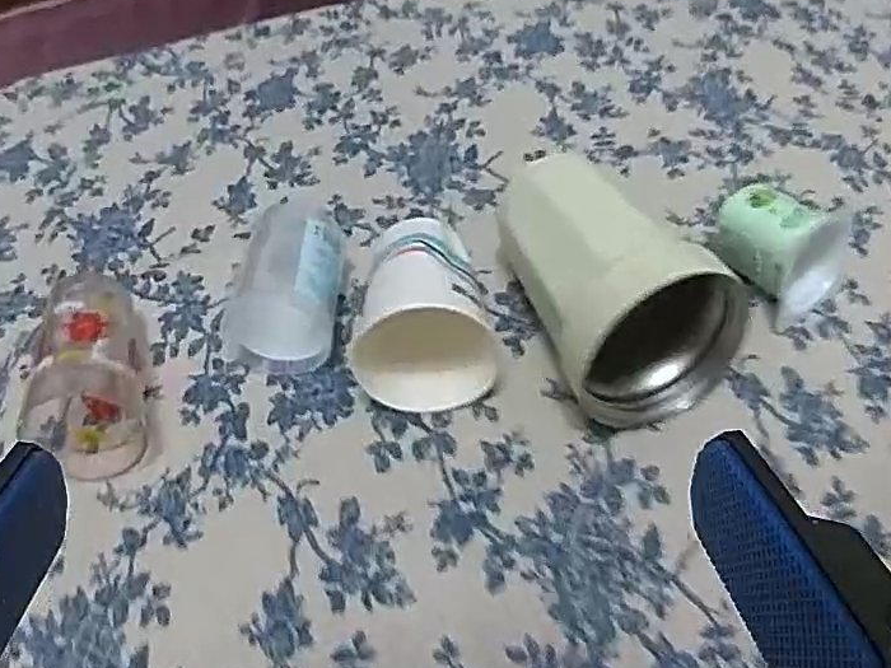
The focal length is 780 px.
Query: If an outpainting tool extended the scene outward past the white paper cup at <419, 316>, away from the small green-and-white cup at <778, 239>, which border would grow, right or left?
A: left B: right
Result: A: left
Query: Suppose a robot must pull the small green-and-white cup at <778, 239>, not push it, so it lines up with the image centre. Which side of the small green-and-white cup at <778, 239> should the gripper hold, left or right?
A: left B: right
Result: A: left
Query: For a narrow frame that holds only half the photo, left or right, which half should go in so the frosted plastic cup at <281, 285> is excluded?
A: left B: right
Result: B: right
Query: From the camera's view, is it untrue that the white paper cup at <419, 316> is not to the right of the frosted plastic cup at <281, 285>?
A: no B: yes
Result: B: yes
